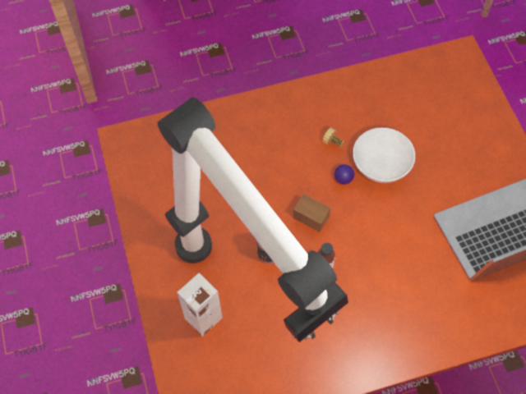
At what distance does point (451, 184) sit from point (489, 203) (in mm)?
115

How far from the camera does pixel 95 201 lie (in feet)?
9.698

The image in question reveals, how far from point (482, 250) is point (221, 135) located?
79.3cm

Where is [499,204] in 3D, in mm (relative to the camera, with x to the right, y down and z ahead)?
(644, 21, 2135)

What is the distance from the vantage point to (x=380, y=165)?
2205 millimetres

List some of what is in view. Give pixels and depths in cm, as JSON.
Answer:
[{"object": "bolt", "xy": [332, 138], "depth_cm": 221.7}, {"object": "box", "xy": [200, 304], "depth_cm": 182.0}]

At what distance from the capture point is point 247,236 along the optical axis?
83.14 inches

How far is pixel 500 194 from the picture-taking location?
214.9 centimetres

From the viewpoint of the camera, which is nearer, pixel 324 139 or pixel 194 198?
pixel 194 198

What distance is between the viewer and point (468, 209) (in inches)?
83.82

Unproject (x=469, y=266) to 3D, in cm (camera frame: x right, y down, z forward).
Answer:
(54.2, 18.2, 205.3)

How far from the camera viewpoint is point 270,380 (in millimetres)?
1932

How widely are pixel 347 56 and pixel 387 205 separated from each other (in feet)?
4.143

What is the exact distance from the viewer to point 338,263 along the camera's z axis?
2073 millimetres

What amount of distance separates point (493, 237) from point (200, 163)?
993mm

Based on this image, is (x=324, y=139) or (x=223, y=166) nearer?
(x=223, y=166)

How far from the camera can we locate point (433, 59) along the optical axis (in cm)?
237.7

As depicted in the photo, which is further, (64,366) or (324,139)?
(64,366)
